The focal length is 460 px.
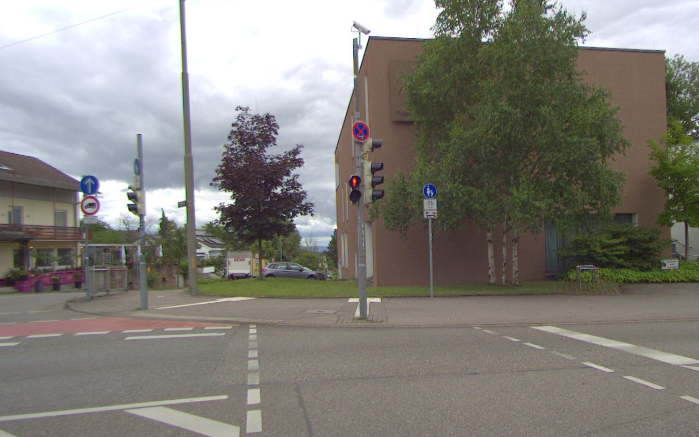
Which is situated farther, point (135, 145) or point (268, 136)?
point (268, 136)

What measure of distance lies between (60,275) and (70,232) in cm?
350

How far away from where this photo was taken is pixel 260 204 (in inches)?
923

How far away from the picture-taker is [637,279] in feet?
55.5

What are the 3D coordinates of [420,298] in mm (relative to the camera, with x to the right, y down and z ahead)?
(1920, 2084, 12151)

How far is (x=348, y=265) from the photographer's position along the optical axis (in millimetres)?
29837

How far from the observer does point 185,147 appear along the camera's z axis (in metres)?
16.3

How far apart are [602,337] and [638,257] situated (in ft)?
43.4

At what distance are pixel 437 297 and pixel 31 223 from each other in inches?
1459

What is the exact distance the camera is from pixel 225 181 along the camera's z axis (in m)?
21.7

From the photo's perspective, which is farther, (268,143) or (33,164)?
(33,164)

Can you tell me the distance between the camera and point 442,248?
19.2 metres

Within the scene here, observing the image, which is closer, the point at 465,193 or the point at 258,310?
the point at 258,310

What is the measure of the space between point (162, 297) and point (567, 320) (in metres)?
11.5

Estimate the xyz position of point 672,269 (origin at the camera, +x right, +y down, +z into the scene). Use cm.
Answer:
(1290, 194, 1722)

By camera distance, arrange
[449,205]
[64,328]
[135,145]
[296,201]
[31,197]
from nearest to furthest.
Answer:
[64,328] → [135,145] → [449,205] → [296,201] → [31,197]

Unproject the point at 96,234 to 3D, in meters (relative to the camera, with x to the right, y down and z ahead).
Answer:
(-30.24, 1.92, 58.13)

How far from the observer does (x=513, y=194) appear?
41.9ft

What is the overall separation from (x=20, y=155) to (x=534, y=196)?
4335cm

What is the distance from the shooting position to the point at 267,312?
1026 centimetres

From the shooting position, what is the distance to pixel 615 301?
37.2 ft

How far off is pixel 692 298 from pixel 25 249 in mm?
42623

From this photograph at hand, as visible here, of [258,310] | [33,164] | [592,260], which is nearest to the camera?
[258,310]
